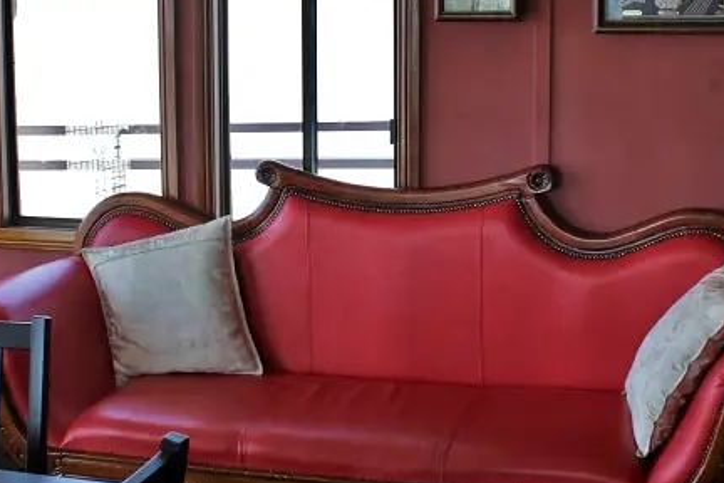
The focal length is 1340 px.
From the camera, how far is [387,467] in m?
3.43

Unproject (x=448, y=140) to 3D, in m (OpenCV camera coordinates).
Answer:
(0.27, -0.31, 4.11)

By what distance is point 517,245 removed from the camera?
156 inches

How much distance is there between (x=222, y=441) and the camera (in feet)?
11.7

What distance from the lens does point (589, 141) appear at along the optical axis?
4.01 m

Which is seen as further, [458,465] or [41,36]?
[41,36]

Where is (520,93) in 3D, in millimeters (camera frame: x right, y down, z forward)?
(478, -448, 4036)

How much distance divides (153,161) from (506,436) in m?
1.70

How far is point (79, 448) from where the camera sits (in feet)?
12.0

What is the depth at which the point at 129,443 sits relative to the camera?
360cm

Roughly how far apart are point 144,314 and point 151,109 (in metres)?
0.82

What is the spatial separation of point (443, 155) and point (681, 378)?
117cm

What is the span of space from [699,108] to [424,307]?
1.00 m

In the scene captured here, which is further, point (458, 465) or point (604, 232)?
point (604, 232)

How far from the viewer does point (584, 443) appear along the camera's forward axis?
338 cm

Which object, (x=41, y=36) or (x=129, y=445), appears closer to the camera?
(x=129, y=445)

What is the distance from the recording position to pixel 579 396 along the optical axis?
12.4 feet

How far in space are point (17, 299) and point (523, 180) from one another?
1.51 m

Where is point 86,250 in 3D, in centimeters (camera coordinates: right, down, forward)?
(-85, 3, 411)

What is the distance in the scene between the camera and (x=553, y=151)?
4029 millimetres

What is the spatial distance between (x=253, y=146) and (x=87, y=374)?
0.98 metres
